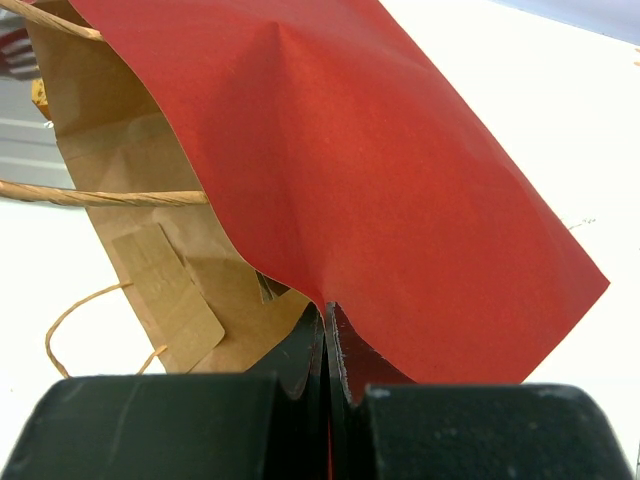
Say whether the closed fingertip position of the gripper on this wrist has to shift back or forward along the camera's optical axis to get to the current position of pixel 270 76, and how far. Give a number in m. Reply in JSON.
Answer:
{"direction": "forward", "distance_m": 0.033}

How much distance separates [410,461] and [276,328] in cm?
27.4

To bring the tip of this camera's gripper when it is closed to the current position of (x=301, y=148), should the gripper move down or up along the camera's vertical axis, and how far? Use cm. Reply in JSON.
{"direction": "up", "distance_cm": 6.2}

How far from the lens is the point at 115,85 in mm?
269

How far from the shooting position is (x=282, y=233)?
0.508 ft

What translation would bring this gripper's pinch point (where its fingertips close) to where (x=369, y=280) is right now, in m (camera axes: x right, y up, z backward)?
(0.019, 0.003, -0.023)

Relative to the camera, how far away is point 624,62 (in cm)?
45.2

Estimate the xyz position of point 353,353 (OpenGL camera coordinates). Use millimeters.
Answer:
(6, -25, -93)

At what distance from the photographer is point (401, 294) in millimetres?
178

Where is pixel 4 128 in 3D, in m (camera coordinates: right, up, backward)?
(-0.337, 0.123, -0.405)

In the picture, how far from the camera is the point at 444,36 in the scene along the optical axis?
0.455 metres

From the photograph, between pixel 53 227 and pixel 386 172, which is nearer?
pixel 386 172

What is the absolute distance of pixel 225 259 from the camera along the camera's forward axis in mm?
336

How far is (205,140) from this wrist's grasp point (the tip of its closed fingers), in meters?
0.073

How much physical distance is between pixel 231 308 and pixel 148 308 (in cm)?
7.4

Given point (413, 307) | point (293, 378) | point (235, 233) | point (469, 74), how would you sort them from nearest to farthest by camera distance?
point (293, 378)
point (235, 233)
point (413, 307)
point (469, 74)

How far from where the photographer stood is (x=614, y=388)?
0.343m

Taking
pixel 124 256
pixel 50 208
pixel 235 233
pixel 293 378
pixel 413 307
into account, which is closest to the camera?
pixel 293 378

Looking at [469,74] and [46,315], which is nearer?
[46,315]

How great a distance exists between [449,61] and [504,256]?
1.026 feet

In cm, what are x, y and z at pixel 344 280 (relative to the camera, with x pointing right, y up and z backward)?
(0.7, -1.4, -16.5)

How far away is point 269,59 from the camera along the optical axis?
18.7 centimetres

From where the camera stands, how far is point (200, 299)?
312mm

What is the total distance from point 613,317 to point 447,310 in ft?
0.899

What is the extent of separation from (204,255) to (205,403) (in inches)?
12.61

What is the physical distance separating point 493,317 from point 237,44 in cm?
18.3

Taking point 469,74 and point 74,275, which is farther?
point 469,74
